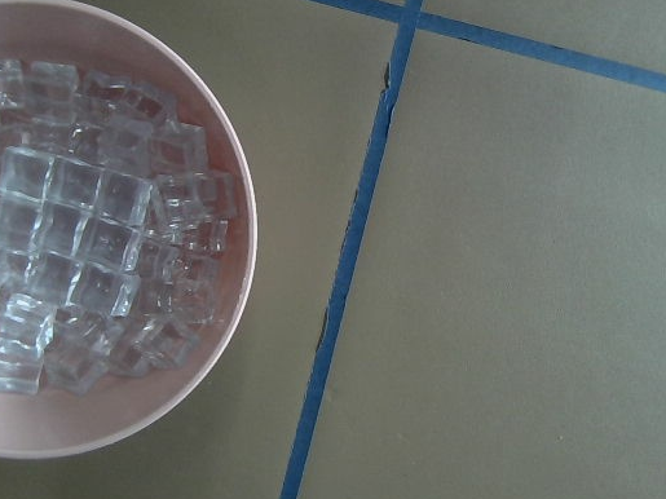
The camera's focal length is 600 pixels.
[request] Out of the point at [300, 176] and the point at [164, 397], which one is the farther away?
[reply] The point at [300, 176]
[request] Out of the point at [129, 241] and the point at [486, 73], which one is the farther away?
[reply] The point at [486, 73]
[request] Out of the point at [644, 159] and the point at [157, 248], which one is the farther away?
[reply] The point at [644, 159]
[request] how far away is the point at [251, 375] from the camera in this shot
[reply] 14.1 inches
